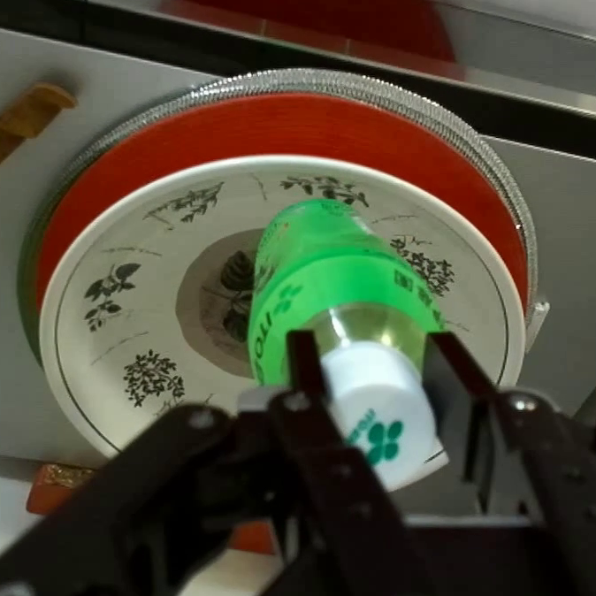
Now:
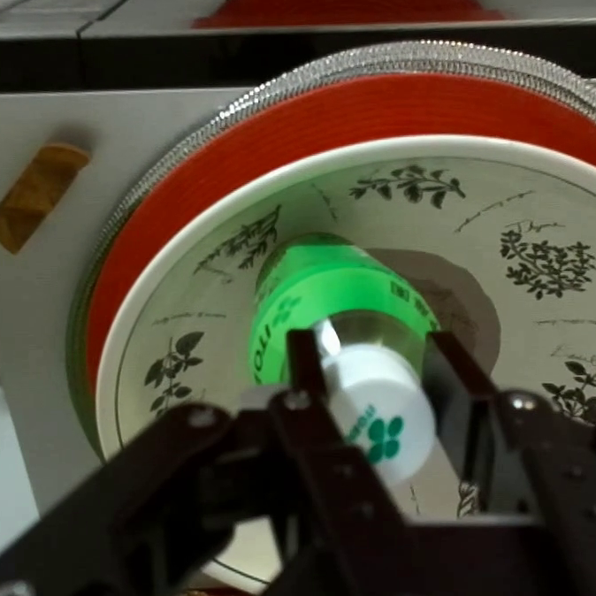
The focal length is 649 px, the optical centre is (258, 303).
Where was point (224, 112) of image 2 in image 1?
[194, 92]
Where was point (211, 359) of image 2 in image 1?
[143, 286]
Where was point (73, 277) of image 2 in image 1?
[40, 194]
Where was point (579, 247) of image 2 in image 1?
[444, 263]
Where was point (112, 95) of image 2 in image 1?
[104, 55]
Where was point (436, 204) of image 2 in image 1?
[345, 206]
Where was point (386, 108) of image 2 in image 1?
[324, 123]
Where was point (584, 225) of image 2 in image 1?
[448, 250]
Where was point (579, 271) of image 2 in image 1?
[442, 281]
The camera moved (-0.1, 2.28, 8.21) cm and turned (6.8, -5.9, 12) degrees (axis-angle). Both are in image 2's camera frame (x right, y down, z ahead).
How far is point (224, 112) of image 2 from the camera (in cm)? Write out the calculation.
Same point in image 1: (194, 92)
Lens distortion: small
Corrected for the turn = (194, 92) rotated by (-6.8, 5.9, -12) degrees = (229, 185)
Disparity in y = 185 - 112 = 73 px
Pixels from centre = 185 - 303 = -118 px
Depth = (focal length * move down - pixels from centre * move ahead) / disparity = (649 * 2.28 - (-118) * 8.21) / 73 = (1479.72 - (-968.78)) / 73 = 2448.5 / 73 = 33.5 cm
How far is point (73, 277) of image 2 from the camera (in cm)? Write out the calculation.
Same point in image 1: (40, 194)
Lens distortion: small
Corrected for the turn = (40, 194) rotated by (-6.8, 5.9, -12) degrees = (104, 312)
Disparity in y = 312 - 277 = 35 px
Pixels from centre = 312 - 303 = 9 px
Depth = (focal length * move down - pixels from centre * move ahead) / disparity = (649 * 2.28 - 9 * 8.21) / 35 = (1479.72 - 73.89) / 35 = 1405.83 / 35 = 40.2 cm
